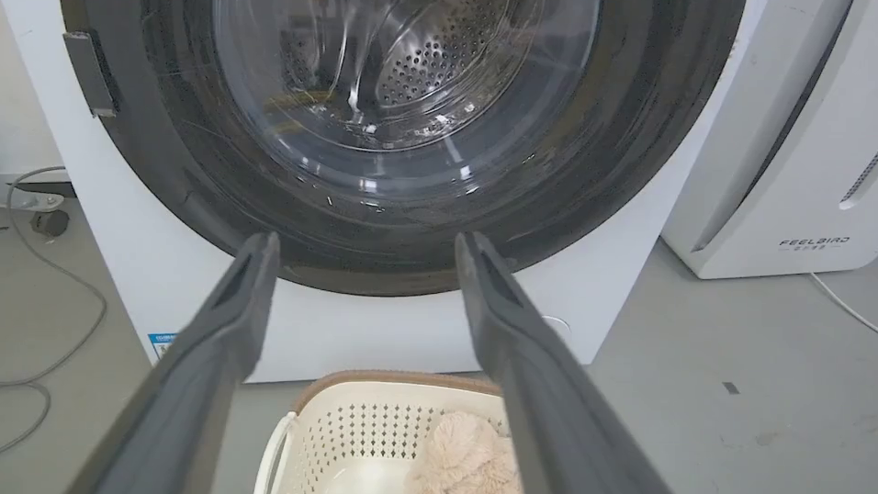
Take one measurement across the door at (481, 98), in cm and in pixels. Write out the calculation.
Actual size ~ 47.9 cm
Opposite edges: (87, 98), (707, 98)
Apparent size = 707 - 87 = 620 px
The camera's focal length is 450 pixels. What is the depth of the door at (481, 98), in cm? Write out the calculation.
Depth = focal length * actual size / apparent size = 450 * 47.9 / 620 = 34.8 cm
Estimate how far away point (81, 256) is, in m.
0.875
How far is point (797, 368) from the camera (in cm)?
67.1
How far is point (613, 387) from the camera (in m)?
0.644
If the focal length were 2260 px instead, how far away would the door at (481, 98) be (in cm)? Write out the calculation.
Depth = focal length * actual size / apparent size = 2260 * 47.9 / 620 = 174.6 cm
